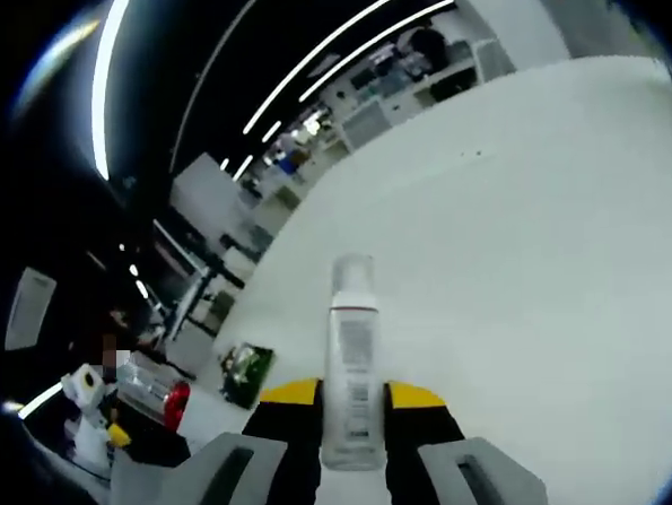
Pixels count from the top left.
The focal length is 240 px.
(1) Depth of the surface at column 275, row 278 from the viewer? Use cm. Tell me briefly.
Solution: That's 55.2 cm.
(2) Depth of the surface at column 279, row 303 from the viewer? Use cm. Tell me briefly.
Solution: That's 43.0 cm.
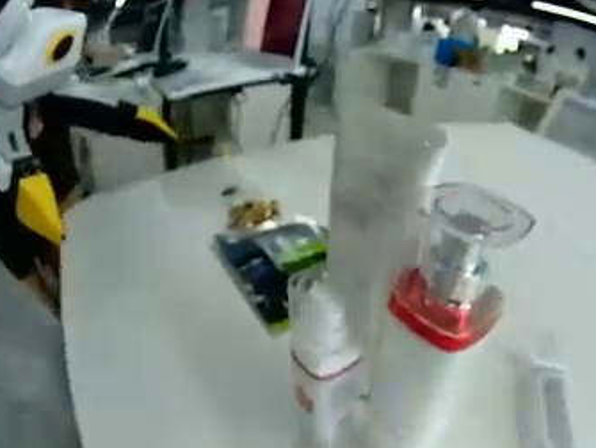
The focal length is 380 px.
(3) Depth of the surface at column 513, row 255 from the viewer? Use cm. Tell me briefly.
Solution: That's 38.4 cm.
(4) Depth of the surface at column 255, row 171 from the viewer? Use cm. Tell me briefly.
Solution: That's 58.8 cm.
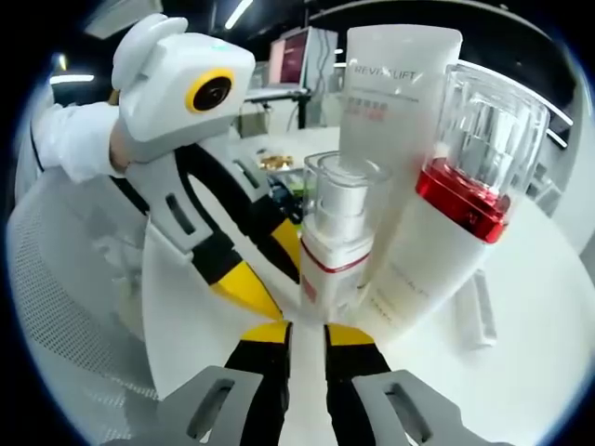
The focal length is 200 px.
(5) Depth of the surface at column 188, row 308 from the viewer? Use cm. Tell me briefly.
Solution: That's 14.1 cm.
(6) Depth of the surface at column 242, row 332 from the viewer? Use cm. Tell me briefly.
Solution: That's 13.3 cm.
